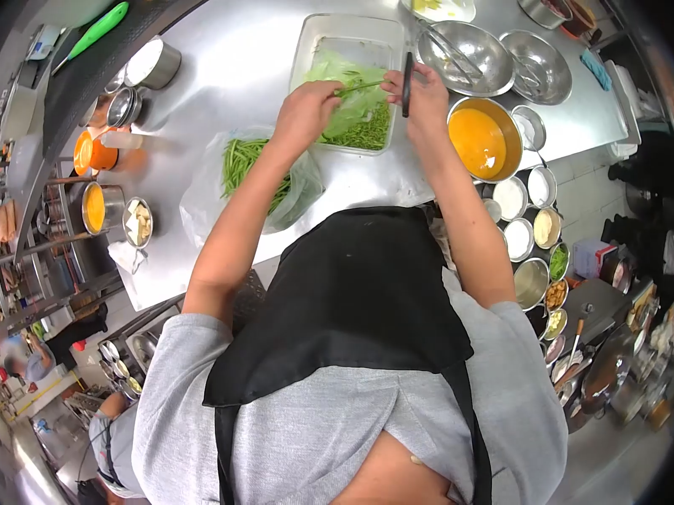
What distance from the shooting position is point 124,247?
74.4 centimetres

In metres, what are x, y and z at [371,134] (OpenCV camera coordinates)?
(0.085, -0.284, 0.574)

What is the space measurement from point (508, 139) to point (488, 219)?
32.5cm

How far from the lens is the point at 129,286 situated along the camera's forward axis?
2.637 feet

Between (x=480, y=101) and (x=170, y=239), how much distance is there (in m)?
1.01

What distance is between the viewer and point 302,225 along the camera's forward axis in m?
0.70

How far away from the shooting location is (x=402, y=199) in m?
0.62

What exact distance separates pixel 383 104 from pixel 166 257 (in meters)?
0.84

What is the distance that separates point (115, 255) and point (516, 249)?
141.0 cm

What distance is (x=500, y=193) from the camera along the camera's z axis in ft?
1.90

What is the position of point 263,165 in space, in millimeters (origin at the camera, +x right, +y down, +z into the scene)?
(-105, -127, 351)

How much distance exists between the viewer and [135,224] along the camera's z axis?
26.57 inches

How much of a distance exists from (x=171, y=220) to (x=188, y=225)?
13.21 inches

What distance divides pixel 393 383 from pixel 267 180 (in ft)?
1.00

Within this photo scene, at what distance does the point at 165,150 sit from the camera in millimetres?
666

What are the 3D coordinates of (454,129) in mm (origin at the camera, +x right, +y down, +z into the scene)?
(276, -284, 510)

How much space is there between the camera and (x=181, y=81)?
0.60 meters

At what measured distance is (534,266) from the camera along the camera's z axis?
0.67 metres
